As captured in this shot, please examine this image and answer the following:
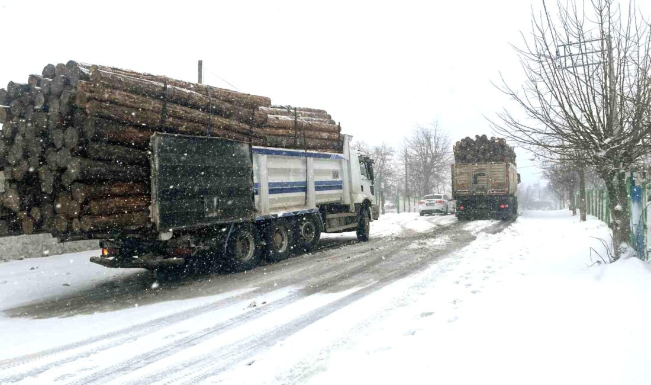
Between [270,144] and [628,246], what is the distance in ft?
23.1

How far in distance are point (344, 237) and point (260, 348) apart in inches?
479

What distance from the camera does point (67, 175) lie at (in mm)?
6902

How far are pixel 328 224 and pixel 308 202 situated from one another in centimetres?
139

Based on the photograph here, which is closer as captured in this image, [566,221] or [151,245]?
[151,245]

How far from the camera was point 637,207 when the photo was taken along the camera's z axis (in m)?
7.73

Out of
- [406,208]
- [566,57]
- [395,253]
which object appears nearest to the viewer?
[566,57]

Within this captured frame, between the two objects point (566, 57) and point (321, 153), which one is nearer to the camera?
point (566, 57)

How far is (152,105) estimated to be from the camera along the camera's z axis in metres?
7.74

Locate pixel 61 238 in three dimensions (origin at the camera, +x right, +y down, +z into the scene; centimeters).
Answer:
(-428, 74, 755)

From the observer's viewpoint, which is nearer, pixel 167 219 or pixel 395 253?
pixel 167 219

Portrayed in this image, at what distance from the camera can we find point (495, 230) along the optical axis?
17.6 m

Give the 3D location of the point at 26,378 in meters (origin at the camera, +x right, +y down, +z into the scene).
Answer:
(-2.55, 1.59, 3.99)

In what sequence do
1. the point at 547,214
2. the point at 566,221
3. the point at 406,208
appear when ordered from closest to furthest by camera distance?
the point at 566,221 < the point at 547,214 < the point at 406,208

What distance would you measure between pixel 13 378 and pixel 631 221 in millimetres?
8799

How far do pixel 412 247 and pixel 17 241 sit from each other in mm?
9943

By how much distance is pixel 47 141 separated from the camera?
282 inches

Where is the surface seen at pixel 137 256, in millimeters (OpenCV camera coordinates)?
(-3266, 1116, 8102)

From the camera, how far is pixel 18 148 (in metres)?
7.27

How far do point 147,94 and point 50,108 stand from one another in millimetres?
1426

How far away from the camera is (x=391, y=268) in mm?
9281

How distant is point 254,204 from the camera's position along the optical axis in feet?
32.1

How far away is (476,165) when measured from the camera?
23406mm
